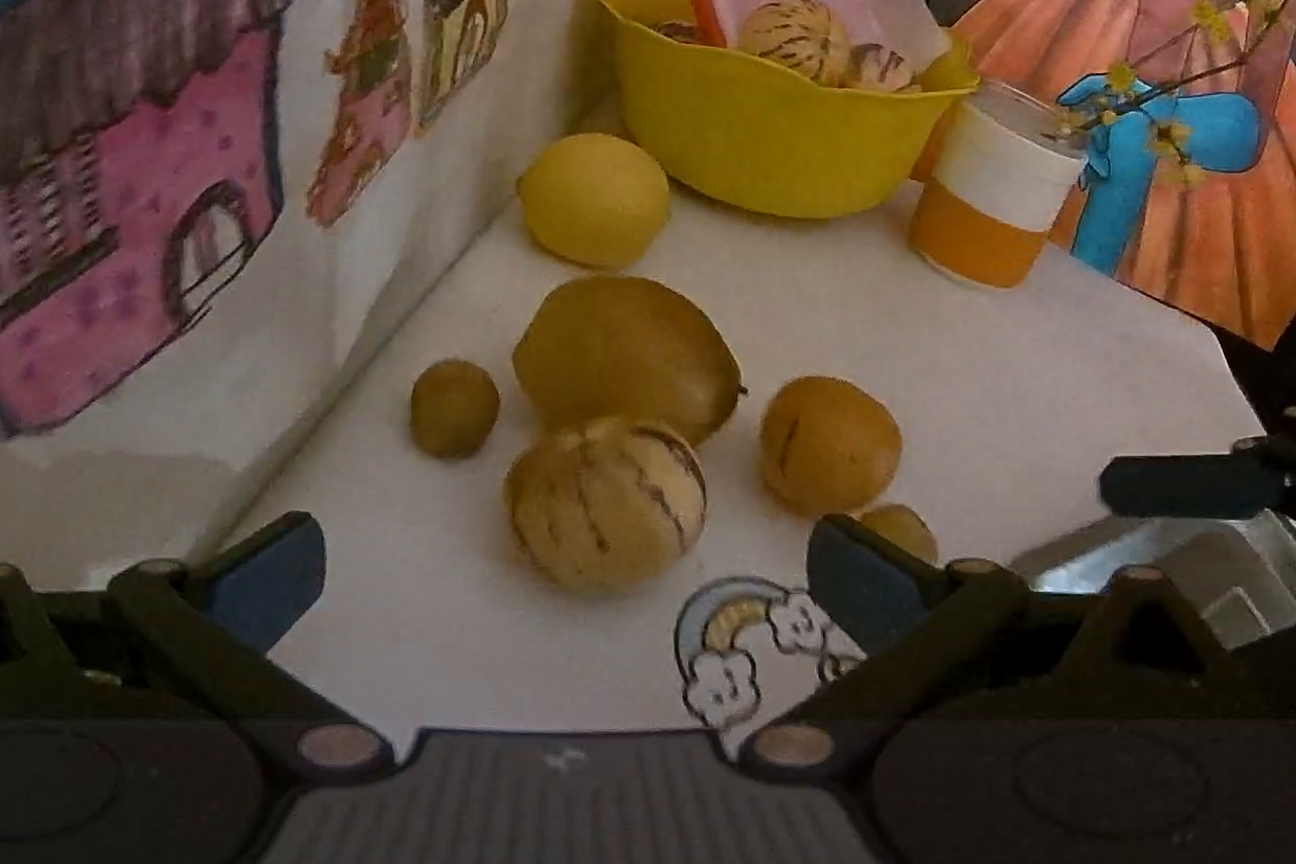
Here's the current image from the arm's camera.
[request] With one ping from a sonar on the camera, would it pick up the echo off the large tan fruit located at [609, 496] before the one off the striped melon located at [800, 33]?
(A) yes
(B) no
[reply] (A)
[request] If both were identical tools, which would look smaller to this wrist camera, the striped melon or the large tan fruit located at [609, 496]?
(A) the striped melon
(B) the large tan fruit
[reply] (A)
